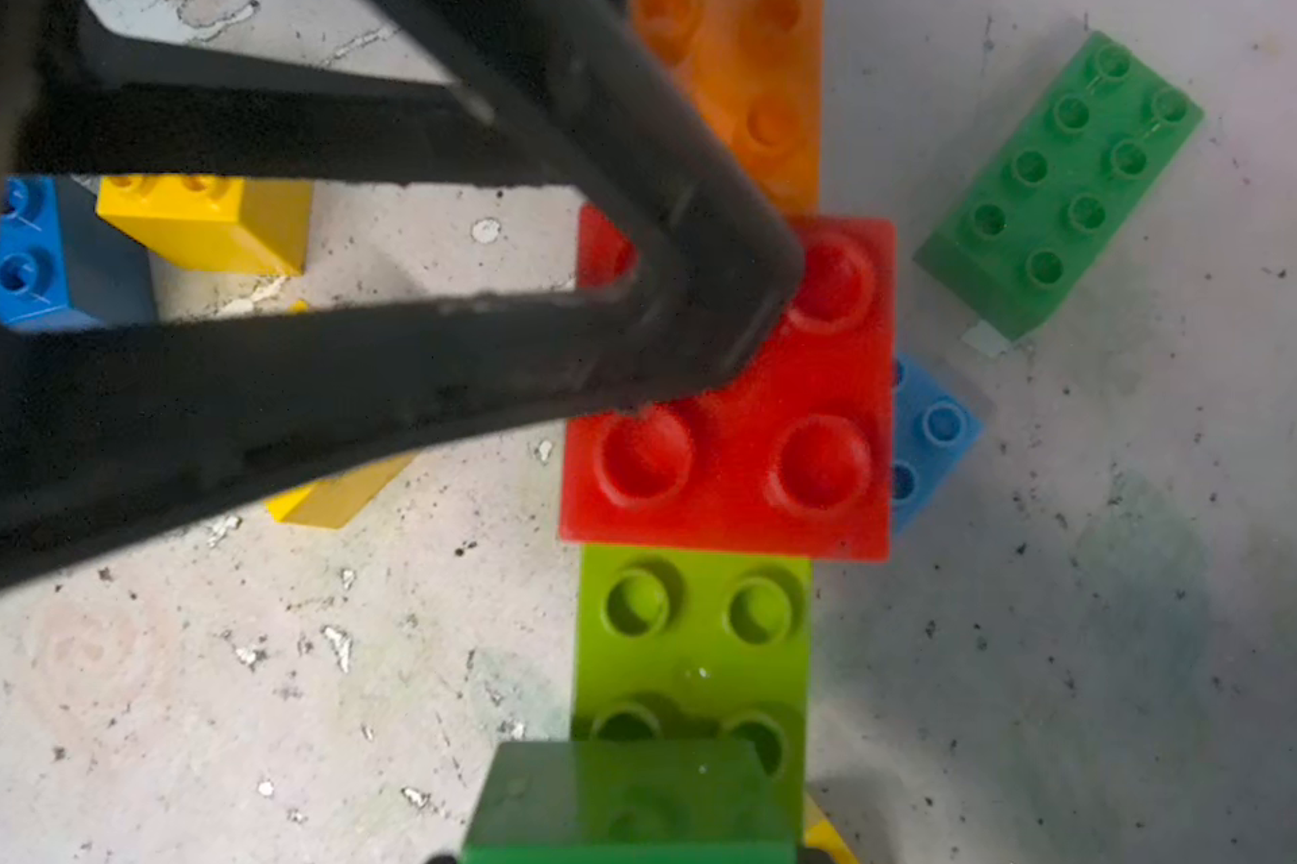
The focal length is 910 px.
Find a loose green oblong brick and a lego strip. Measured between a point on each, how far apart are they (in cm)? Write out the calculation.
Loose green oblong brick: pixel (1056, 184), depth ~ 21.7 cm
Lego strip: pixel (691, 640), depth ~ 11.3 cm
Difference in the image plane ~ 12.0 cm
Depth difference = 21.7 - 11.3 = 10.4 cm
Straight-line distance = sqrt(difference in the image plane**2 + depth difference**2) = sqrt(12.0**2 + 10.4**2) = 15.9 cm
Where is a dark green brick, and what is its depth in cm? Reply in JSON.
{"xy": [630, 816], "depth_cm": 9.1}
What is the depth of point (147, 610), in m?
0.22
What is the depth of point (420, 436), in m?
0.07
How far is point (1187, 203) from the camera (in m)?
0.24
